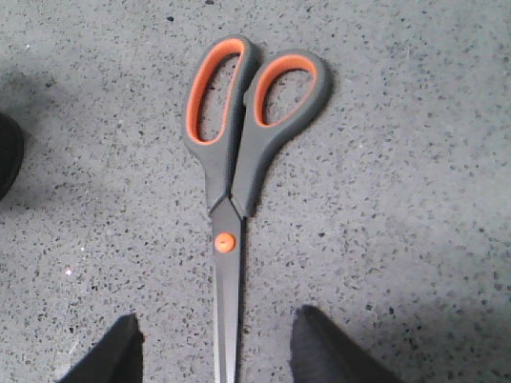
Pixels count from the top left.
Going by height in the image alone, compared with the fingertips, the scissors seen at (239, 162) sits higher.
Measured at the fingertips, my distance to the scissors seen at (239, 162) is 135 mm.
